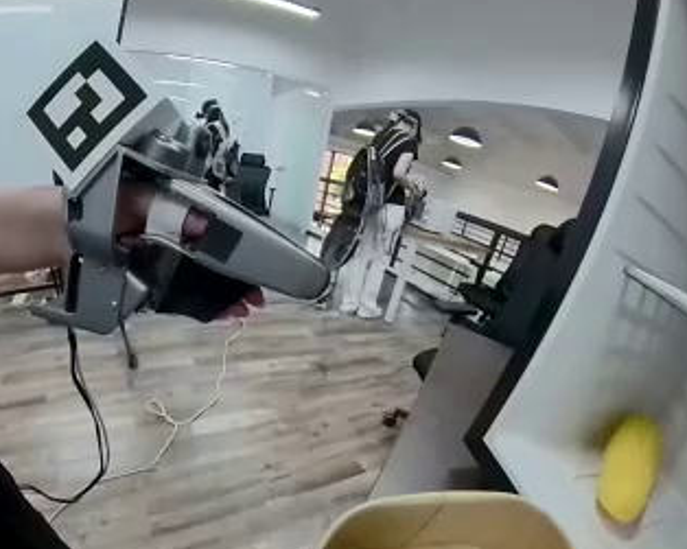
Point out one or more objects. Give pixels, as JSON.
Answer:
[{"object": "yellow fruit", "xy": [624, 469]}]

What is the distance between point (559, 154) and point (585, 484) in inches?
165.97

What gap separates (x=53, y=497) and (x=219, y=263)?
1211 millimetres

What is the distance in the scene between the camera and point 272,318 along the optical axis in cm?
237.6

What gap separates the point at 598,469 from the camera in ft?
0.799

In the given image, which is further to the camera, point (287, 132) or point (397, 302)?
point (287, 132)

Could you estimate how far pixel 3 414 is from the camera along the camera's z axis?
2.937ft

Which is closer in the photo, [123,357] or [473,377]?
[473,377]

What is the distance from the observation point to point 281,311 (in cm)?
252.9

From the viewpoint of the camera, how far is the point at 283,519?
0.853 m

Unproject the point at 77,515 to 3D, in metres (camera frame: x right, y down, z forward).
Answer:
(-0.831, 0.672, 0.634)

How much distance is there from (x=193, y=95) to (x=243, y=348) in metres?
4.252

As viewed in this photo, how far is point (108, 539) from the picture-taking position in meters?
0.600

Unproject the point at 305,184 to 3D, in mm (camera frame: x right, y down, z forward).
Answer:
(-594, -1456, 5523)

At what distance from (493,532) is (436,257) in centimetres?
399.8

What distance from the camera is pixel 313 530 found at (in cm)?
83.8

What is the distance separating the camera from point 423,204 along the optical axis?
2691 millimetres

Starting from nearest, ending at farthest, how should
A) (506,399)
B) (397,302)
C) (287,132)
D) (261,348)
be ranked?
(506,399) → (261,348) → (397,302) → (287,132)
